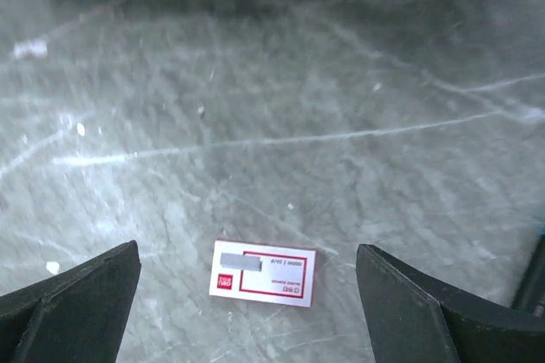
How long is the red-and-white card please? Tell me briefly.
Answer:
Lengthwise, the red-and-white card comes in at around 6.8 cm.
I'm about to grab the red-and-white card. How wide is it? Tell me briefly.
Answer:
The red-and-white card measures 3.7 cm across.
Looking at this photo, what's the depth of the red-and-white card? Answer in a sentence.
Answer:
The image puts the red-and-white card at a depth of 25.2 cm.
